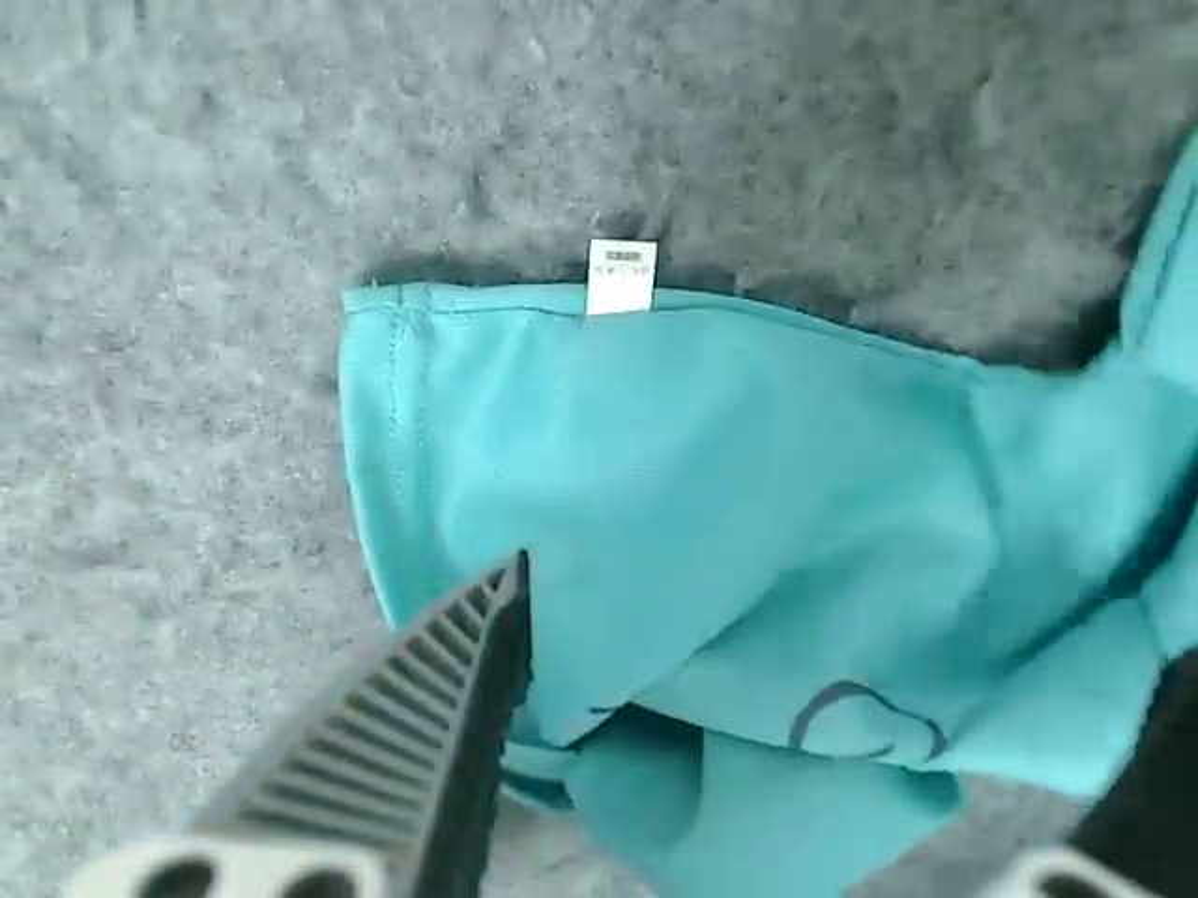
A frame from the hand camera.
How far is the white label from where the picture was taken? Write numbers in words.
Seventeen centimetres.
